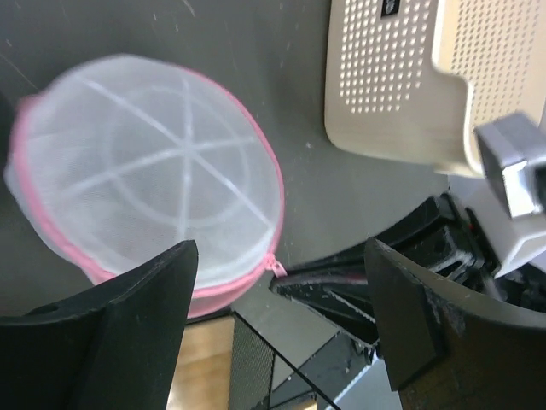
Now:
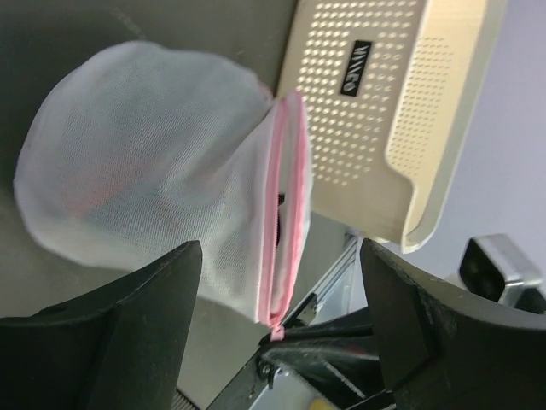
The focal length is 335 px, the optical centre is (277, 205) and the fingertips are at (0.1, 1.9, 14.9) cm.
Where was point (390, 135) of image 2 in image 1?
[435, 38]
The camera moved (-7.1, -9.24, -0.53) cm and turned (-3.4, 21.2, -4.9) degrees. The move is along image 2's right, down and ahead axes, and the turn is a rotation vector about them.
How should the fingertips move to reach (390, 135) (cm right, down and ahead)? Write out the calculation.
In image 1: (435, 38)
Lens distortion: small
Corrected for the turn = (435, 38) rotated by (3.4, -21.2, 4.9) degrees = (316, 39)
Parallax in y = 39 - 135 = -96 px
Pixels from centre = 39 - 205 = -166 px
Depth = (focal length * move down - pixels from centre * move ahead) / parallax = (335 * (-9.24) - (-166) * (-0.53)) / (-96) = (-3095.4 - 87.98) / (-96) = -3183.38 / (-96) = 33.2 cm
Right of the camera = (x - centre x) * depth / focal length = (390 - 277) * 33.2 / 335 = 11.2 cm
Down from the camera = (y - centre y) * depth / focal length = (135 - 205) * 33.2 / 335 = -6.9 cm
From the fingertips = (right, down, depth) - fingertips = (11.2, -6.9, 33.2) - (0.1, 1.9, 14.9) = (11.1, -8.8, 18.3) cm
Is that point where the fingertips would close? no
